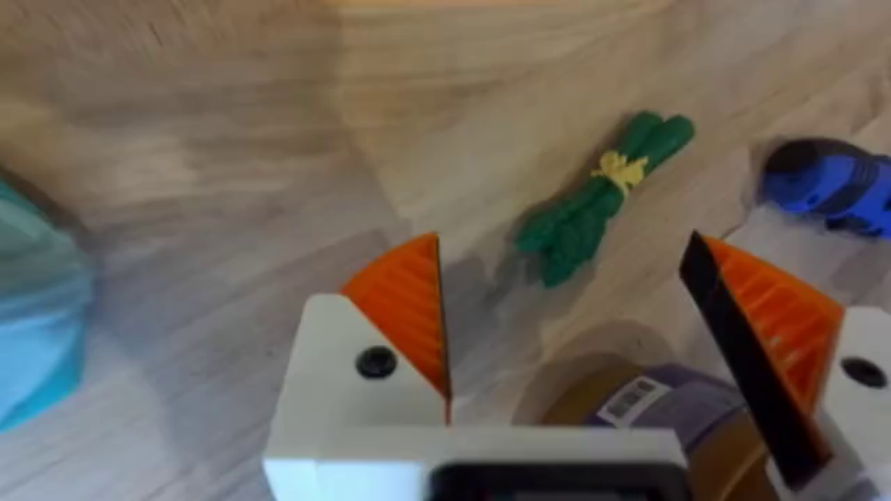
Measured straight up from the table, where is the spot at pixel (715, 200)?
Approximately 0.000 metres.
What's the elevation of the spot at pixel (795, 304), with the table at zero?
Approximately 0.133 metres.
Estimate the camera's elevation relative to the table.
Approximately 0.183 metres.
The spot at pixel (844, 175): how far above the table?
Approximately 0.038 metres.
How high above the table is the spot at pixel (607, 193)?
Approximately 0.020 metres.
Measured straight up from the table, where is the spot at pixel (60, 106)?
Approximately 0.000 metres.
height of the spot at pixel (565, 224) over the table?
Approximately 0.017 metres.
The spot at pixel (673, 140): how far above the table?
Approximately 0.026 metres.
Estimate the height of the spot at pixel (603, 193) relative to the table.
Approximately 0.019 metres.
